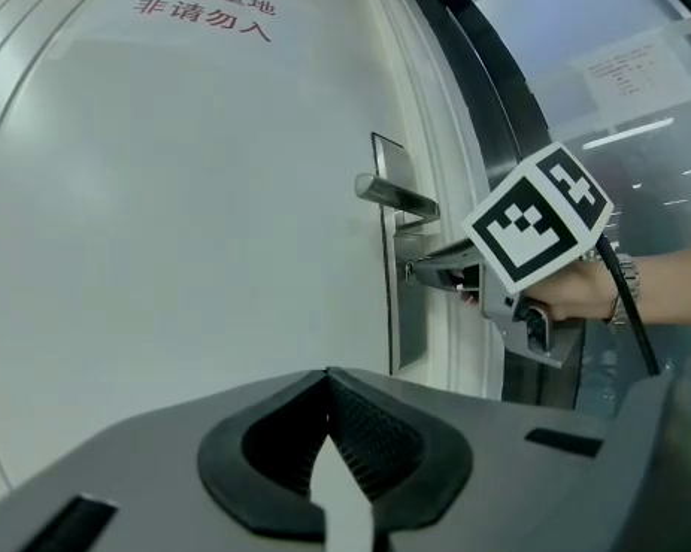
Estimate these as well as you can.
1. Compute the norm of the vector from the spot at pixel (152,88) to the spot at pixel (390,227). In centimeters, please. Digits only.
30.4
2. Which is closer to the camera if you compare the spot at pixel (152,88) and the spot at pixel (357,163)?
spot at pixel (152,88)
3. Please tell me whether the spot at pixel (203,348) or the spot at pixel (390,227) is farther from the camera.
spot at pixel (390,227)
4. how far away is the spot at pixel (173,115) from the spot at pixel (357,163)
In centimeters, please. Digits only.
21.1
